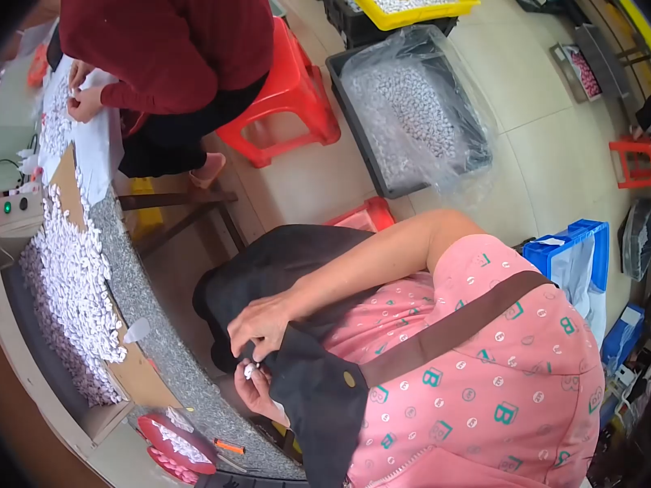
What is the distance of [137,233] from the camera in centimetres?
98.8

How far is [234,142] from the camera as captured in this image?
674mm

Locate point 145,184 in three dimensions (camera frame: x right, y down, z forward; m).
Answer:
(-0.919, -0.299, 1.009)

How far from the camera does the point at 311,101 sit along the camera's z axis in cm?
63.5

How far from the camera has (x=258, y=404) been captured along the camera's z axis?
1.061 ft

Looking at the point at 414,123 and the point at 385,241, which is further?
the point at 414,123

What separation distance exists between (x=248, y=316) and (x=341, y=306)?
12.5 cm

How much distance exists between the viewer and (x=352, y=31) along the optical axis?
0.65m

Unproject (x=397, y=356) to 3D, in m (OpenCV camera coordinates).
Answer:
(0.053, 0.086, 0.170)

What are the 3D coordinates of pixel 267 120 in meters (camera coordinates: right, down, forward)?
(-0.246, -0.515, 0.938)

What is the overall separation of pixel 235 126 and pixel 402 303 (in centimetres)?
58.4

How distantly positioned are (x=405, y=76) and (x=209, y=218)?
102.2 cm

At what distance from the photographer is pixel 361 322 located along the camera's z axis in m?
0.29

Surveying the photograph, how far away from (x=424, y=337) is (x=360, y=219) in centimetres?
36.9

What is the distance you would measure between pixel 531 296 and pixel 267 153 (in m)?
0.91

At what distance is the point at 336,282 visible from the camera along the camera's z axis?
0.973 feet

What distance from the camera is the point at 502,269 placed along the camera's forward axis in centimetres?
17.1

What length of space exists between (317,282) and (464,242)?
177 mm

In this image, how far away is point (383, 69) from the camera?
30.65 inches
